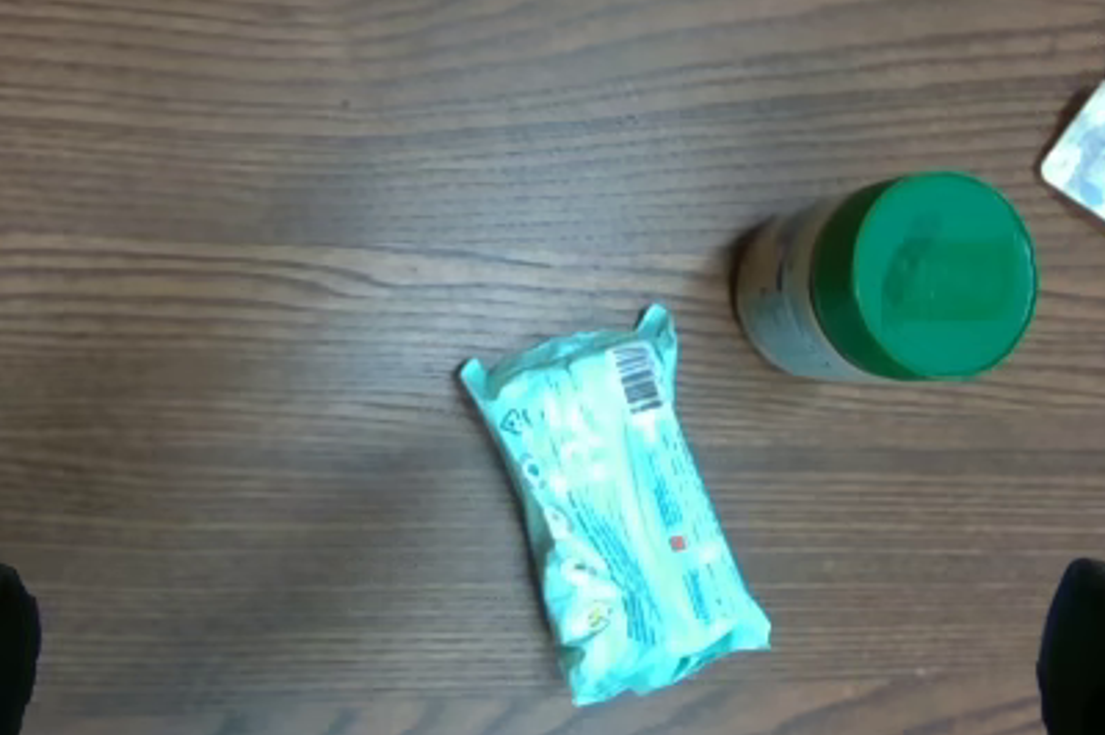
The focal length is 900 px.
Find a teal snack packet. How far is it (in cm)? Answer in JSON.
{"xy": [650, 603], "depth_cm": 30.9}
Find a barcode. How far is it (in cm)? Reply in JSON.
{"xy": [636, 377], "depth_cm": 31.8}
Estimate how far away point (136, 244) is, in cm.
31.1
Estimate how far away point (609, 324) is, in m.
0.342
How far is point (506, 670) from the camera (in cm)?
32.6
